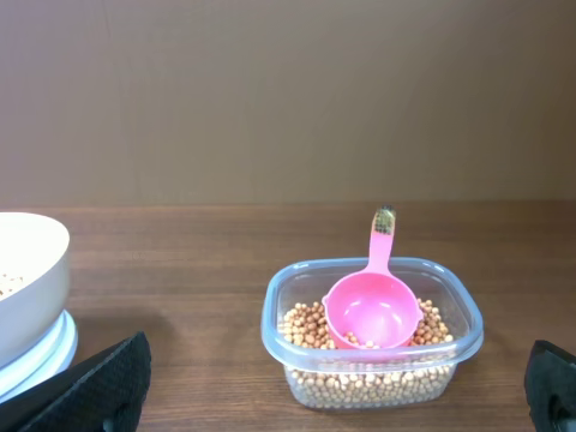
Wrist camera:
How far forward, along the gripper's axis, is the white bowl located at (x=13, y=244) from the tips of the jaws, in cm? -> 22.8 centimeters
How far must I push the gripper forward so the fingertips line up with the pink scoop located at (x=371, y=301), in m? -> 0.201 meters
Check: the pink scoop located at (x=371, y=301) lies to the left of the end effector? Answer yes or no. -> no
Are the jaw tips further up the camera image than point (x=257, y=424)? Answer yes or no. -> yes
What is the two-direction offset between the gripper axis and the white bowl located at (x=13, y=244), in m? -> left by 0.292 meters, down by 0.095 meters
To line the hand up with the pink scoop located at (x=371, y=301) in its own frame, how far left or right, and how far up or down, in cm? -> right by 2.6 centimeters, down by 13.4 centimeters
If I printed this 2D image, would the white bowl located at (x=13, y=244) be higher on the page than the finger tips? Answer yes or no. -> yes
